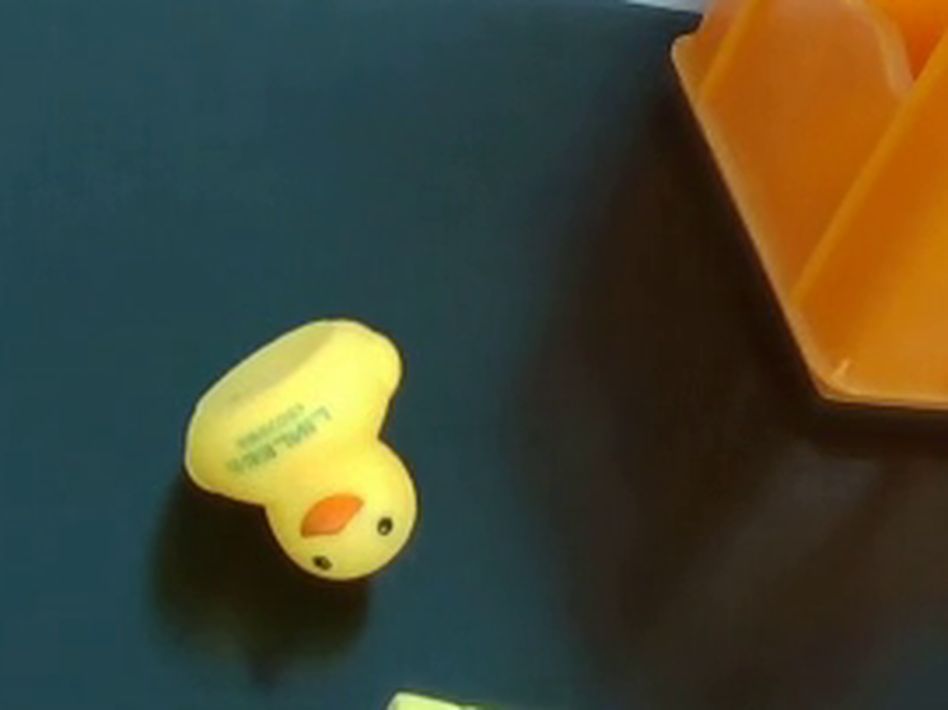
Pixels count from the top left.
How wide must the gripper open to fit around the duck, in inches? About 1.9 in
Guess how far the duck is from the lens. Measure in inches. About 16.6 in
